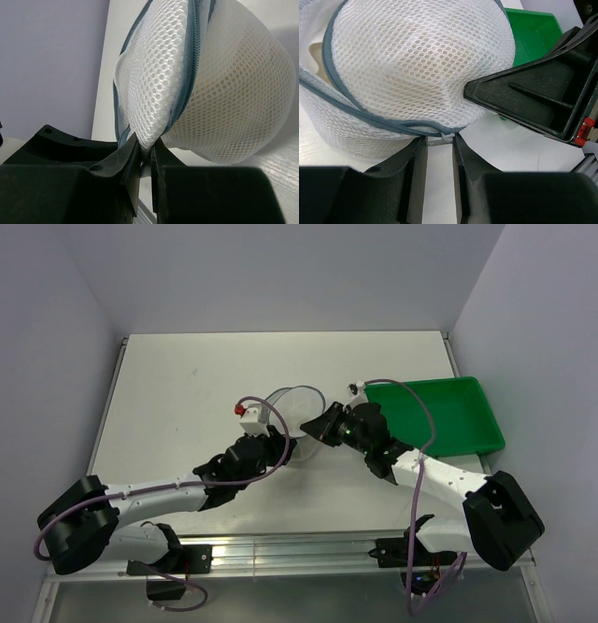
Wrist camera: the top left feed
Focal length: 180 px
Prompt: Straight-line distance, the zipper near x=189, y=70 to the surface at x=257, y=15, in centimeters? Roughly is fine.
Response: 20 centimeters

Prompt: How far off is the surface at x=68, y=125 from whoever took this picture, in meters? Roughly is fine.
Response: 0.72 meters

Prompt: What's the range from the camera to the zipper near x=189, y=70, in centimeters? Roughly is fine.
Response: 10 centimeters

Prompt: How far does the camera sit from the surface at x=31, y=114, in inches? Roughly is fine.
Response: 25 inches

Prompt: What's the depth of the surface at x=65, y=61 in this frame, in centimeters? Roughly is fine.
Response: 67 centimeters

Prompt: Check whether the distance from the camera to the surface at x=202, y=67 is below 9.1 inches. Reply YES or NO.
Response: YES

